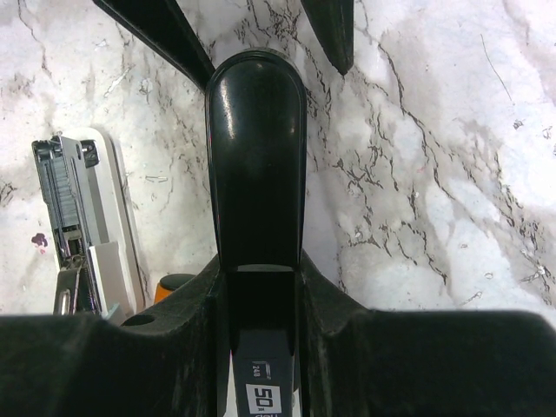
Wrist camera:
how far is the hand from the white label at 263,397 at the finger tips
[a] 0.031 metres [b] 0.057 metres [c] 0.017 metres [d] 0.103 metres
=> b
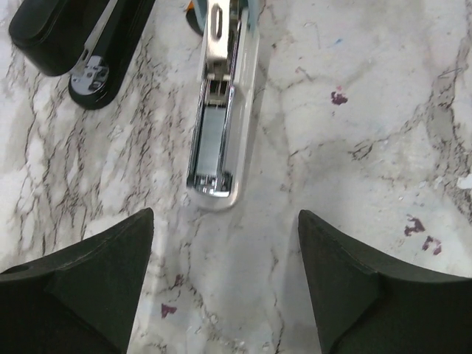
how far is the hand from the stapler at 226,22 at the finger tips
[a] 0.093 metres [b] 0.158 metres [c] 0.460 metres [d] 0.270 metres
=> a
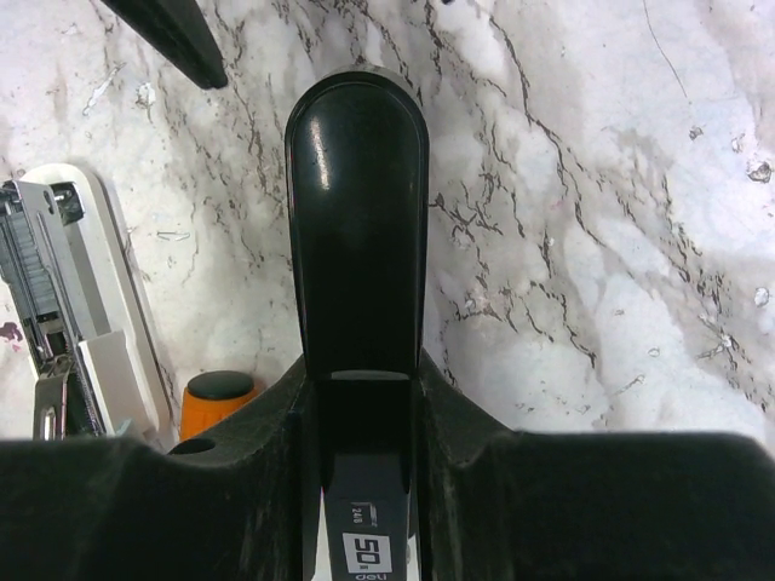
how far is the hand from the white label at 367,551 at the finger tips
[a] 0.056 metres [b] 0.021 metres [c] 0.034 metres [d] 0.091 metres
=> a
